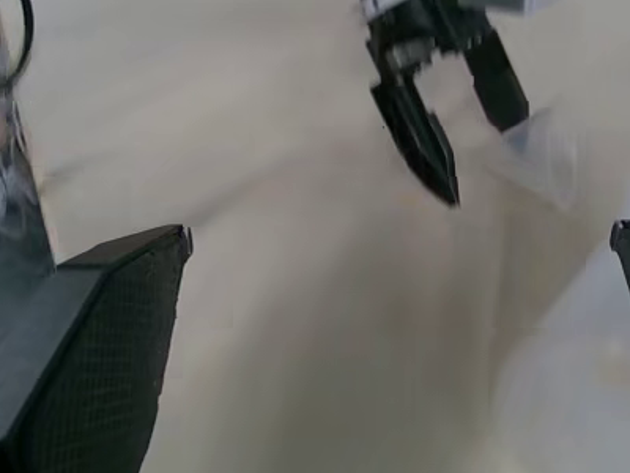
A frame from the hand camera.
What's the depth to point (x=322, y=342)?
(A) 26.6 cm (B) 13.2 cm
A

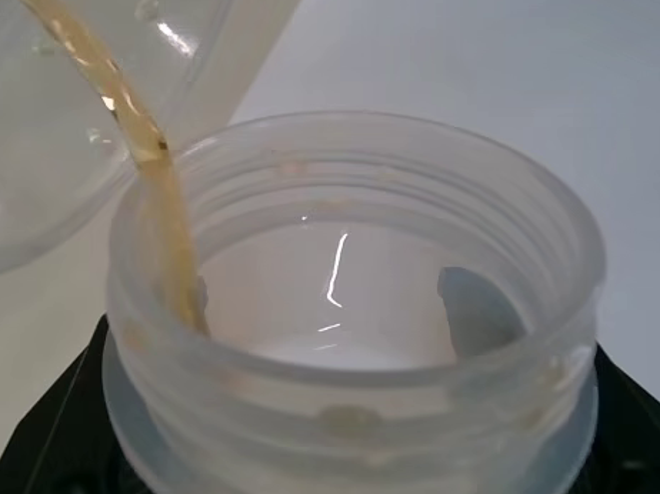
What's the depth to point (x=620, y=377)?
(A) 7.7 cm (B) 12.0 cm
A

